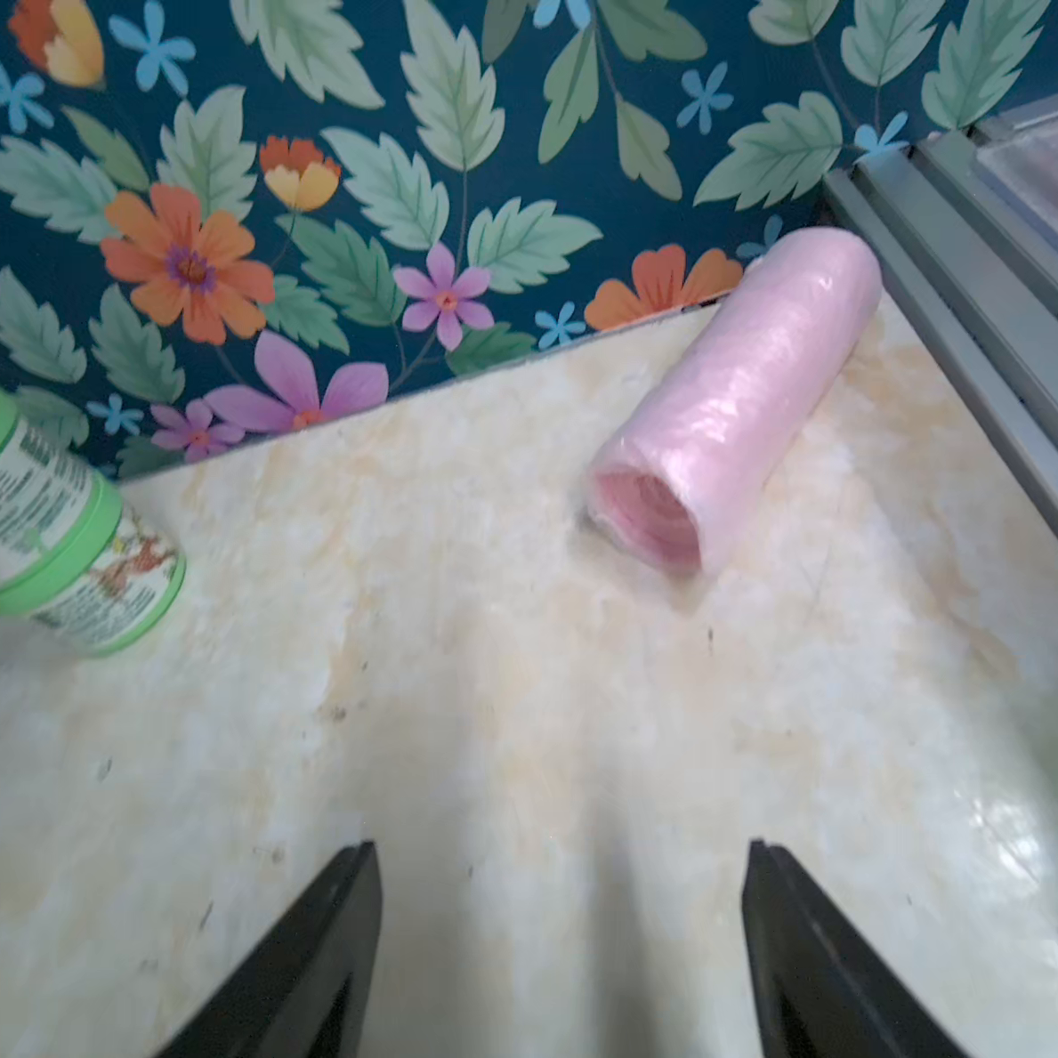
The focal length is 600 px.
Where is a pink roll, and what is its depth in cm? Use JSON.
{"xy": [679, 472], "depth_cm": 19.2}
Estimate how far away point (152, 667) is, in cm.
27.0
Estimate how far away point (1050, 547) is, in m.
0.198
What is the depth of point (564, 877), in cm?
17.8
